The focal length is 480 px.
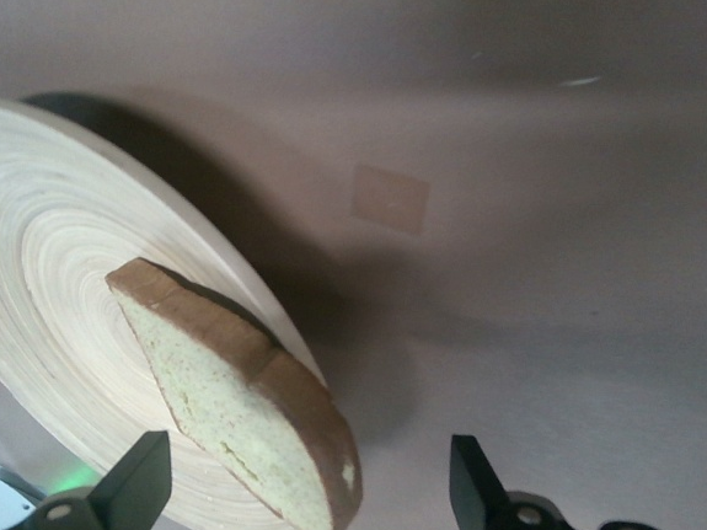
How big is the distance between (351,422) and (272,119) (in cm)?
16.8

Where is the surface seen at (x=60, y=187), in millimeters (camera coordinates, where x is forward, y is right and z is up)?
(223, -139, 37)

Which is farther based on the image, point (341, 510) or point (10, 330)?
point (10, 330)

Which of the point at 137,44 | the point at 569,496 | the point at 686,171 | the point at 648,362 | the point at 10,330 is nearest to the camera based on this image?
the point at 686,171

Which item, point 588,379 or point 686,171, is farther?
point 588,379

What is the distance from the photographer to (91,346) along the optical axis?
1.046 ft

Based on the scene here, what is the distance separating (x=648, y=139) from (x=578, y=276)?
50 mm

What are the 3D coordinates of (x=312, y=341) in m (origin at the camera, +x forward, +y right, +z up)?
(0.242, -0.021, -0.039)

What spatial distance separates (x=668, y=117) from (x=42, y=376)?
399 millimetres

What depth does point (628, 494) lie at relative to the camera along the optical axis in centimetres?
20.7

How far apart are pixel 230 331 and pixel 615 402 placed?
0.504 ft

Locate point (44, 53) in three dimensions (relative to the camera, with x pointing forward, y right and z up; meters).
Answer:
(0.218, -0.143, 0.098)

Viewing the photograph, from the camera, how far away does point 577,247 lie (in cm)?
16.1

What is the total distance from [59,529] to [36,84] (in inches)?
8.59

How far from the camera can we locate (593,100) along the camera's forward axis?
5.40 inches

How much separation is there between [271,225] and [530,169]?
0.368ft

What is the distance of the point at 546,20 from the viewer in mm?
132

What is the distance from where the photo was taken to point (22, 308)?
31.6 cm

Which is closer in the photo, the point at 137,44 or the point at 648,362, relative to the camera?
the point at 648,362

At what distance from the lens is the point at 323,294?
22.2 cm

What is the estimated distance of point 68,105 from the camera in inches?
9.01

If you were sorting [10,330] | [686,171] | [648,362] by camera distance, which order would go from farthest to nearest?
[10,330] > [648,362] > [686,171]

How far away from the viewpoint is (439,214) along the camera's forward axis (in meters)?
0.18
